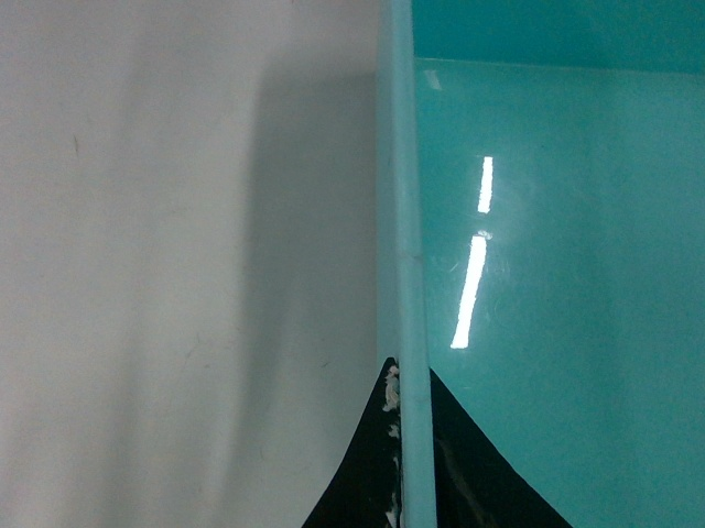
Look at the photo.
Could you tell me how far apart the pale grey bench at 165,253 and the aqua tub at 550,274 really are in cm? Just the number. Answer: 15.3
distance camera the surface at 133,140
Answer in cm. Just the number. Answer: 18.8
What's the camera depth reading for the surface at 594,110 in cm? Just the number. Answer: 19.9
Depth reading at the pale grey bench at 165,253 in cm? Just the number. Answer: 17.4
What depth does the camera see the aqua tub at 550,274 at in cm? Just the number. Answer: 17.8
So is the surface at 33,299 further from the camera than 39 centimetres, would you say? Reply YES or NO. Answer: NO.
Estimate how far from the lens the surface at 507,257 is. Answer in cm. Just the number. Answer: 17.8
